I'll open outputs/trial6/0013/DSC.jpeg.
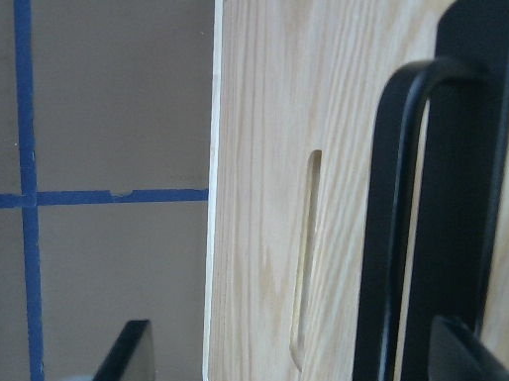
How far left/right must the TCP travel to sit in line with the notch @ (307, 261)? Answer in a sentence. Lining my fingers up with the notch @ (307, 261) takes a sideways move of 13 mm right.
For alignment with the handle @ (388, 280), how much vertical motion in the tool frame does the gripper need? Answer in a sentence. Aligning the fingers with the handle @ (388, 280), as seen in the wrist camera, takes a vertical move of 25 mm up.
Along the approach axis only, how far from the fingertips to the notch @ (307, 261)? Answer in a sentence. Projected onto the approach axis, the distance from the fingertips to the notch @ (307, 261) comes to 93 mm.
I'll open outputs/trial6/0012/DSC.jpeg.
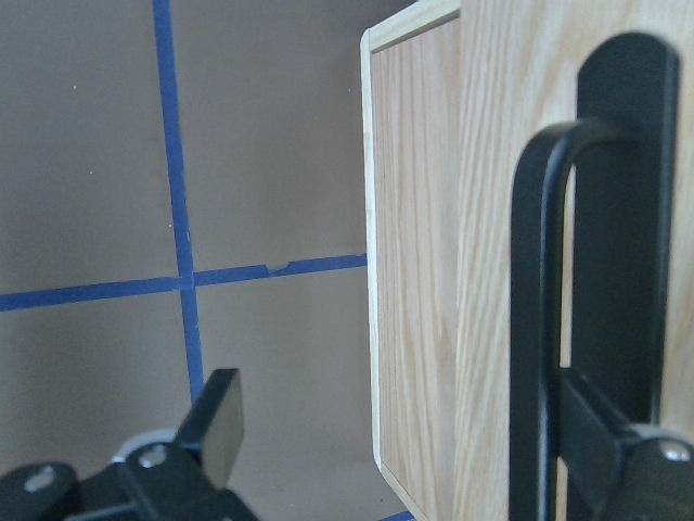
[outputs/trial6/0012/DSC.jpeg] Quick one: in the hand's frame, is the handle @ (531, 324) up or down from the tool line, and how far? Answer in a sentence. In the tool frame, the up-or-down offset from the tool line to the handle @ (531, 324) is 26 mm up.
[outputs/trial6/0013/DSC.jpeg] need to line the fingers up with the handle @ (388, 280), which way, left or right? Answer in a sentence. To line up with the handle @ (388, 280), the gripper must shift right.
